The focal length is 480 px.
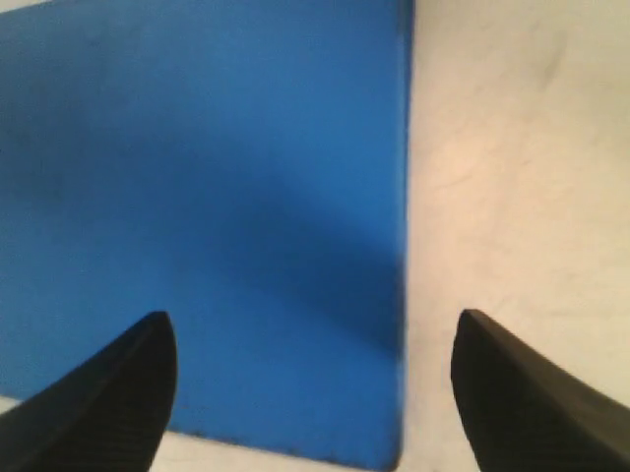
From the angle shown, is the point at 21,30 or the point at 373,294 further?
the point at 21,30

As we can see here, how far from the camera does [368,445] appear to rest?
14.6 cm

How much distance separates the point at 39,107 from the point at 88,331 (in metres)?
0.100

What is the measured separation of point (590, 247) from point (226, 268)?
11.1 centimetres

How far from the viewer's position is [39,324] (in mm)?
202

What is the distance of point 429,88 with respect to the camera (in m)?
0.149

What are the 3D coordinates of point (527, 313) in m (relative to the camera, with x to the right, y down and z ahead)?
(0.059, 0.027, 0.134)

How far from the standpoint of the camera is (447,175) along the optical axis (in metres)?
0.145

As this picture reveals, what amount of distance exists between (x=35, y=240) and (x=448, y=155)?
172 millimetres

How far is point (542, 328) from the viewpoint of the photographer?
0.133 metres

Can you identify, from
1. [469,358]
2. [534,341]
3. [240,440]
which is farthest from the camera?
[240,440]

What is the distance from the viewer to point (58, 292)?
20.0cm

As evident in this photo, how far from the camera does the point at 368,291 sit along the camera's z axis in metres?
0.147

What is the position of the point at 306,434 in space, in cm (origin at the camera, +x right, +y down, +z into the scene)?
(-0.2, 6.9, 15.4)

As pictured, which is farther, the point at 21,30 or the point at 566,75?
the point at 21,30

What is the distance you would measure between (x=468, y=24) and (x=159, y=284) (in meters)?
0.136

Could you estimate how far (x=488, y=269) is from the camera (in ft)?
0.456

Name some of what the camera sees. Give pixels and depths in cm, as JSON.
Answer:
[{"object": "binder", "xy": [197, 197], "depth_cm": 17.6}]
